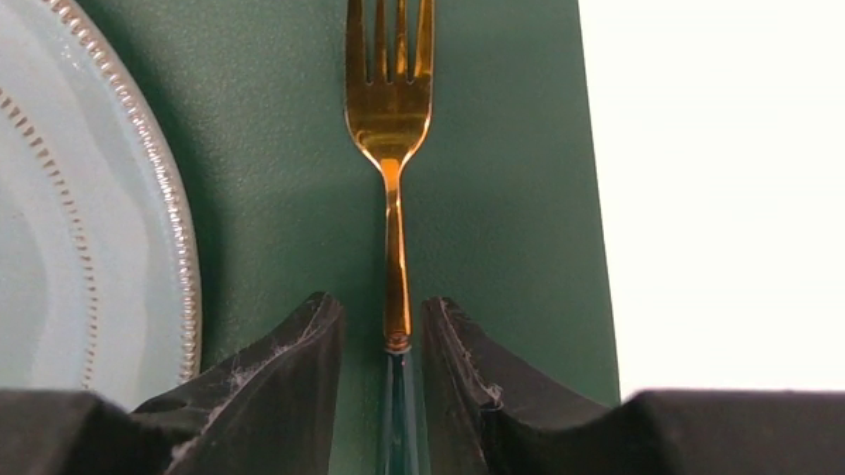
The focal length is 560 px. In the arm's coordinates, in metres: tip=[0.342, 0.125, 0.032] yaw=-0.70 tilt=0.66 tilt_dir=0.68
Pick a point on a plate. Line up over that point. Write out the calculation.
Plate: at (72, 272)
Going straight down, the gripper lands at: (372, 287)
Offset right in the picture ≈ -0.080 m
Offset up in the picture ≈ 0.011 m
Picture right, in the arm's axes = (cos(yaw), sin(yaw)) = (cos(-0.70), sin(-0.70)) = (0.765, -0.644)
Picture up, in the arm's axes = (-sin(yaw), cos(yaw)) = (0.644, 0.765)
Move = offset right × picture right + offset up × picture up = -0.080 × (0.765, -0.644) + 0.011 × (0.644, 0.765) = (-0.054, 0.060) m
New position = tip + move = (0.342, 0.125) + (-0.054, 0.060) = (0.288, 0.185) m
Length of the move = √((-0.054)² + 0.060²) = 0.081 m
Lined up to begin with (within 0.02 m)? 0.081 ≥ 0.02, so no
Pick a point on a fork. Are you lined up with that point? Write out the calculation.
Fork: at (388, 103)
Going straight down, the gripper lands at: (372, 287)
Offset right in the picture ≈ 0.004 m
Offset up in the picture ≈ 0.054 m
Picture right, in the arm's axes = (cos(yaw), sin(yaw)) = (cos(-0.70), sin(-0.70)) = (0.765, -0.644)
Picture up, in the arm's axes = (-sin(yaw), cos(yaw)) = (0.644, 0.765)
Move = offset right × picture right + offset up × picture up = 0.004 × (0.765, -0.644) + 0.054 × (0.644, 0.765) = (0.038, 0.039) m
New position = tip + move = (0.342, 0.125) + (0.038, 0.039) = (0.380, 0.164) m
Length of the move = √(0.038² + 0.039²) = 0.054 m
Lined up (within 0.02 m)? 0.054 ≥ 0.02, so no
